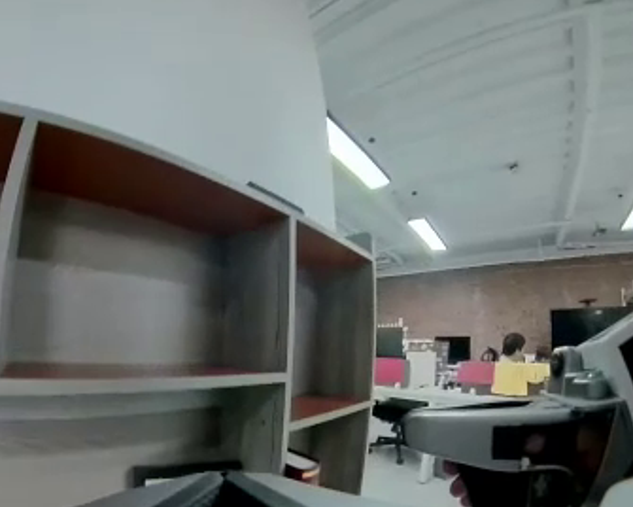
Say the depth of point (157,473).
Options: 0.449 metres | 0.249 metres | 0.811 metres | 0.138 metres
0.249 metres
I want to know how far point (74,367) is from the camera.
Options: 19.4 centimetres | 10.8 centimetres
19.4 centimetres
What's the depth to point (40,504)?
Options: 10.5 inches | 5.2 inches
5.2 inches
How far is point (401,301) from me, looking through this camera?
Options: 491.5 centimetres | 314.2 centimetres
491.5 centimetres
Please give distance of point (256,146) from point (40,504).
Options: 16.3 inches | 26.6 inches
26.6 inches
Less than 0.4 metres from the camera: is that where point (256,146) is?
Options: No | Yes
No
